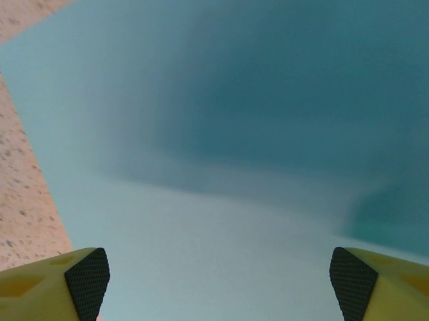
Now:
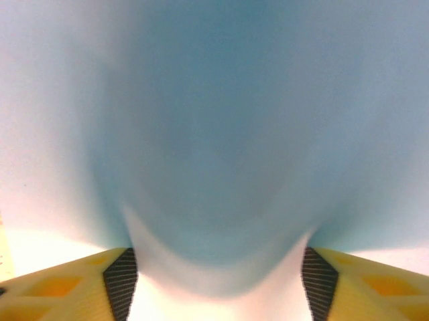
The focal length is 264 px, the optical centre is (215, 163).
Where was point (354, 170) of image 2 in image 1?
[285, 231]
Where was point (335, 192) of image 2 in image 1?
[272, 246]
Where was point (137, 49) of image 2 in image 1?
[146, 131]
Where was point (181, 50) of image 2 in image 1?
[170, 135]
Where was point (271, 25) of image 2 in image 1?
[224, 126]
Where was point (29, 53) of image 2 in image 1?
[88, 127]
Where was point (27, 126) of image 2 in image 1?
[79, 167]
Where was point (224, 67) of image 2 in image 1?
[195, 148]
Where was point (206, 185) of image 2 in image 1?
[180, 224]
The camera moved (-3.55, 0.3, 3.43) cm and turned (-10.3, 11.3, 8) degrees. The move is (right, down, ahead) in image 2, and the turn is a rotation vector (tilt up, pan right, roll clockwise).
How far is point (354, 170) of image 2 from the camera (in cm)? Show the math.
Match in image 1: (285, 231)
Lens distortion: small
Without the rotation = (285, 231) rotated by (10.3, -11.3, -8) degrees = (235, 175)
Disparity in x = 235 - 354 = -119 px
Pixels from centre = 235 - 215 = 20 px
Depth = (focal length * move right - pixels from centre * move ahead) / disparity = (264 * (-3.55) - 20 * 3.43) / (-119) = (-937.2 - 68.6) / (-119) = -1005.8 / (-119) = 8.5 cm
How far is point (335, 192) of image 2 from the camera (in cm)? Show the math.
Match in image 1: (272, 246)
Lens distortion: small
Without the rotation = (272, 246) rotated by (10.3, -11.3, -8) degrees = (225, 190)
Disparity in x = 225 - 335 = -110 px
Pixels from centre = 225 - 215 = 10 px
Depth = (focal length * move right - pixels from centre * move ahead) / disparity = (264 * (-3.55) - 10 * 3.43) / (-110) = (-937.2 - 34.3) / (-110) = -971.5 / (-110) = 8.8 cm
